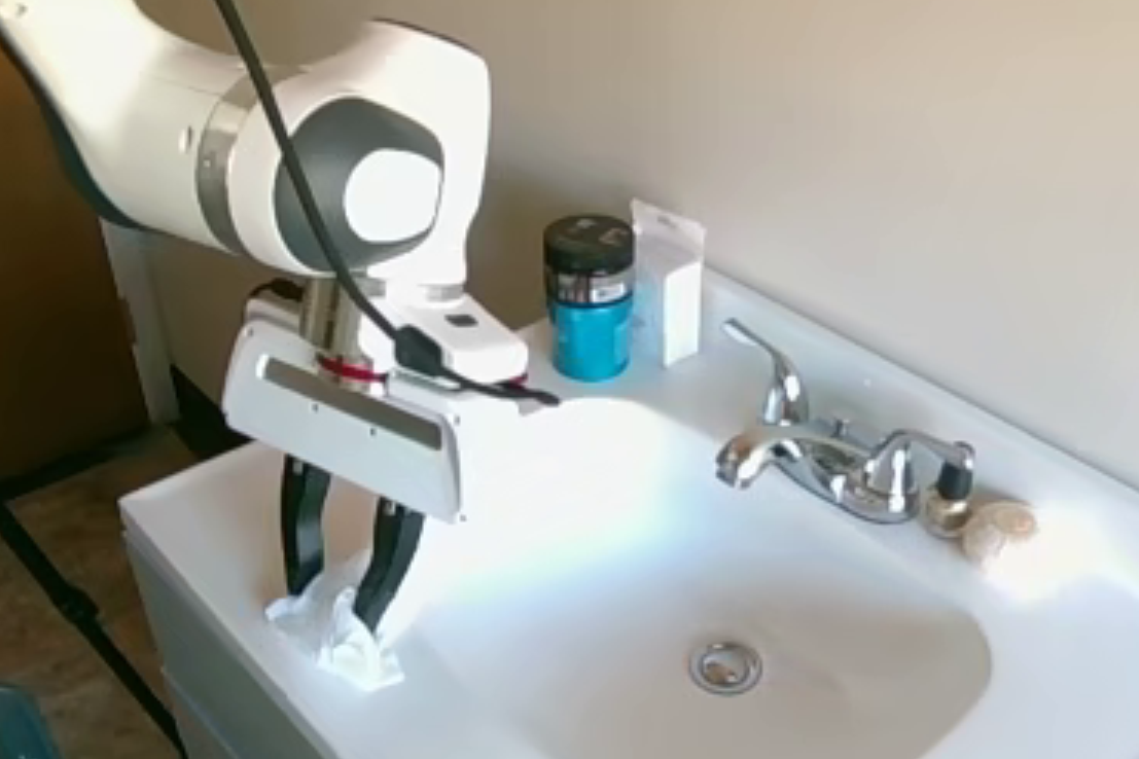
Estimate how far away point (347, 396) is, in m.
0.695
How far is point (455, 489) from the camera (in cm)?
65.8
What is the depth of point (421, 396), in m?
0.651
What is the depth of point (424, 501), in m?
0.671
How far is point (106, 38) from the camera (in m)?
0.566
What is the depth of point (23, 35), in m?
0.531
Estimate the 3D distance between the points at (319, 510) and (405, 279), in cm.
17.5
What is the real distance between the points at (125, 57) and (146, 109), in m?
0.031
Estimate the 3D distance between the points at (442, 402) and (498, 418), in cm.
3.2
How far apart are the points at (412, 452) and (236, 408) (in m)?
0.140
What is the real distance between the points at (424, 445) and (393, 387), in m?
0.036
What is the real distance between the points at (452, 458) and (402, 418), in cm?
4.2
